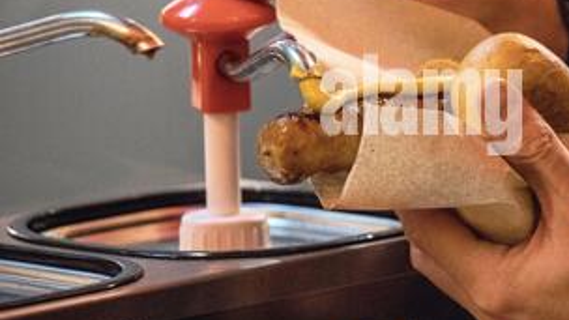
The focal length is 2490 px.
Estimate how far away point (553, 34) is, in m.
1.168
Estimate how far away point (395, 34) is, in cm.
105.4
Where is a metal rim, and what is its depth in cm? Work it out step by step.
Position in the image: (169, 201)
Opposite edges: (8, 227), (397, 231)
Size in the image = √((397 − 8)² + (231 − 227)²) = 389 px
Actual size ≈ 17.0 cm
Distance = focal length × actual size ÷ size in the image = 2490 × 17.0 ÷ 389 = 108.8 cm
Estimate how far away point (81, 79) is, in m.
1.155
